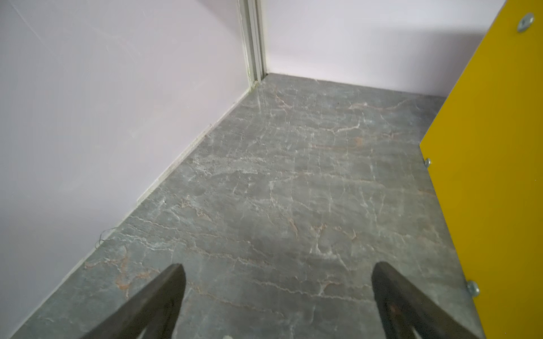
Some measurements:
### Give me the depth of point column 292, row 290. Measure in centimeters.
approximately 16.1 centimeters

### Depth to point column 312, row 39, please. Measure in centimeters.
approximately 38.6 centimeters

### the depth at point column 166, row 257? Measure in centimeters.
approximately 18.7 centimeters

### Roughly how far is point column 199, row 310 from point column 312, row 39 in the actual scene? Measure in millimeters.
approximately 441 millimeters

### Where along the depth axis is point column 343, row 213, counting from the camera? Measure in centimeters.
approximately 20.2 centimeters

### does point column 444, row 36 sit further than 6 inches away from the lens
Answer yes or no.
yes

